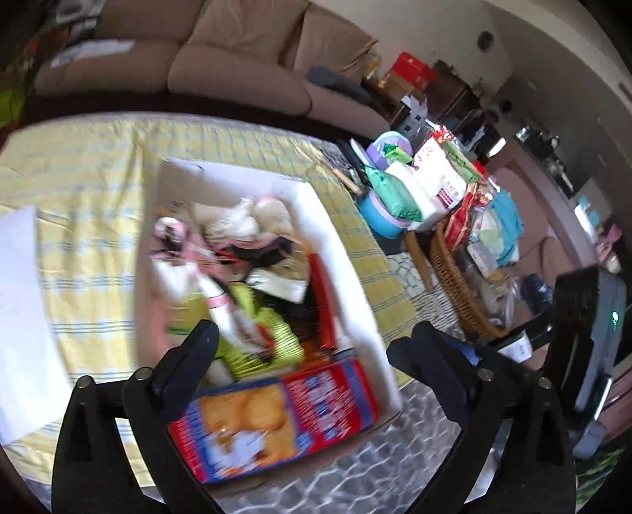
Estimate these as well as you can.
[INFO] brown sofa position in the image: (197, 59)
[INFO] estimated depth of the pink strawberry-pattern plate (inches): not in this picture
[INFO] the red biscuit pack near (277, 415)–pixel (472, 88) distance (inches): 131.1
[INFO] wicker basket (x, y): (454, 284)
